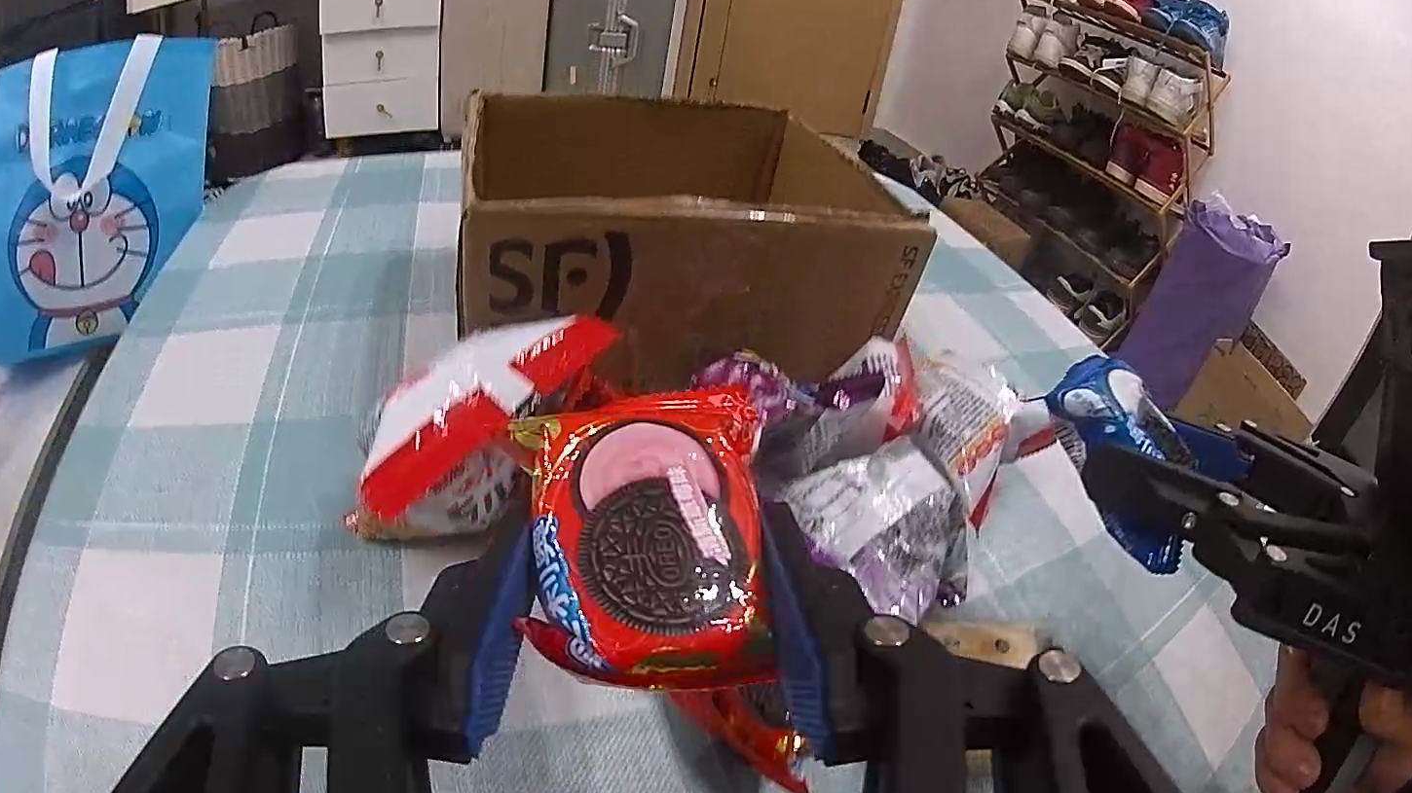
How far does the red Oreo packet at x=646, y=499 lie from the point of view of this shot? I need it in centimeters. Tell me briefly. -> 10.9 cm or so.
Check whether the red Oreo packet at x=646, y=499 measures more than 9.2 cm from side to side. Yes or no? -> No.
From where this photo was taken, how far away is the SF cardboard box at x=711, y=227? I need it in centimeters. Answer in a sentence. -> It's 21.4 cm away.
